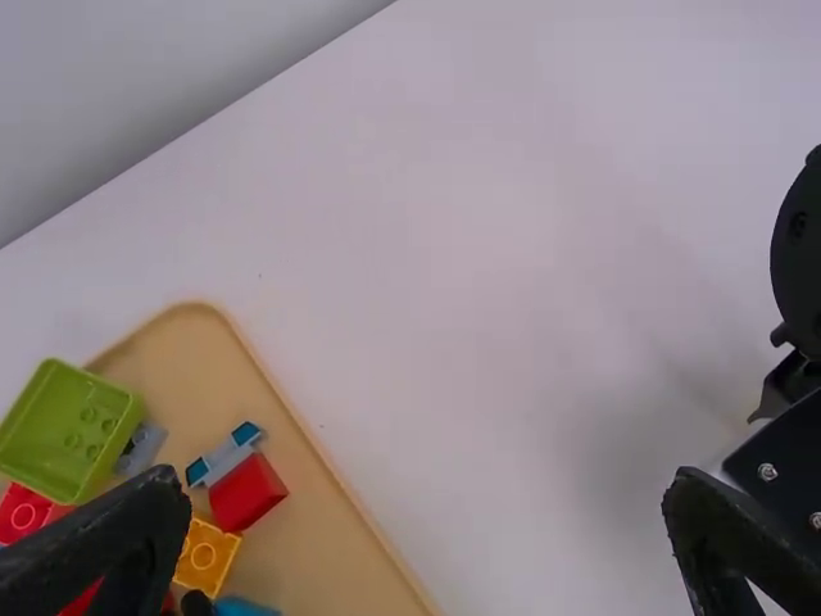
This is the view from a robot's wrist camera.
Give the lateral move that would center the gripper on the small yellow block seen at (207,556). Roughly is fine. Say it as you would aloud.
left: twelve centimetres

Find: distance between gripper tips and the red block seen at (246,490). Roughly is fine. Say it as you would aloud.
twenty-two centimetres

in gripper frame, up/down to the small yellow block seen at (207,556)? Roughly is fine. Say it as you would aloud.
down: sixteen centimetres

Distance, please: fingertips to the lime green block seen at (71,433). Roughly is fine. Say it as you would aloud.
twenty-nine centimetres

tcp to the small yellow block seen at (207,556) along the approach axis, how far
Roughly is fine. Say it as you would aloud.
eleven centimetres

